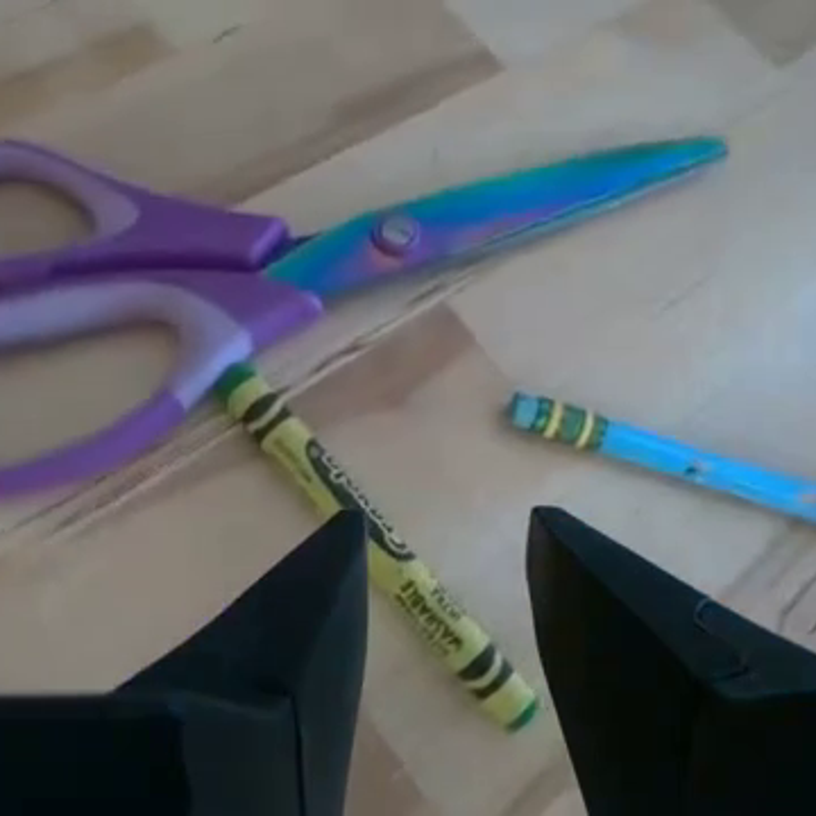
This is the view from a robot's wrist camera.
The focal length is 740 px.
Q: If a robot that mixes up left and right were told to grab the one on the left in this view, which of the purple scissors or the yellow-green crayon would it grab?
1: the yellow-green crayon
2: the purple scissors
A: 1
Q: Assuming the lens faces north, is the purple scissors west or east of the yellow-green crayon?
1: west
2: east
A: 1
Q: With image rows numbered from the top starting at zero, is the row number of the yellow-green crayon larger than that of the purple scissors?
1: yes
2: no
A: 1
